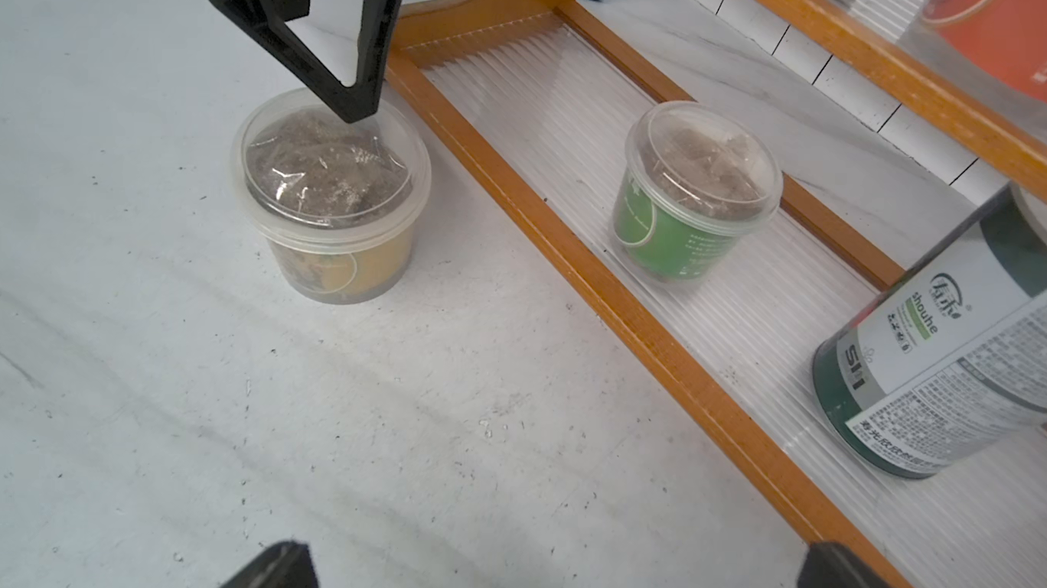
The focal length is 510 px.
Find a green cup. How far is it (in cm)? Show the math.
Location: (695, 191)
Edge pixels: (616, 246), (745, 130)
Size in the image = √((745 − 616)² + (246 − 130)²) = 173 px
Physical size ≈ 8.6 cm
Depth = focal length × physical size ÷ size in the image = 510 × 8.6 ÷ 173 = 25.4 cm
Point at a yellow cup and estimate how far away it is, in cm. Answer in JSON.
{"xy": [331, 191], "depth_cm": 21.2}
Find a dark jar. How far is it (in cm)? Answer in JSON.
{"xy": [987, 359], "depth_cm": 19.1}
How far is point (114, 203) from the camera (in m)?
0.25
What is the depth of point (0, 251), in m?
0.23
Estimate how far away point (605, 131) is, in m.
0.37
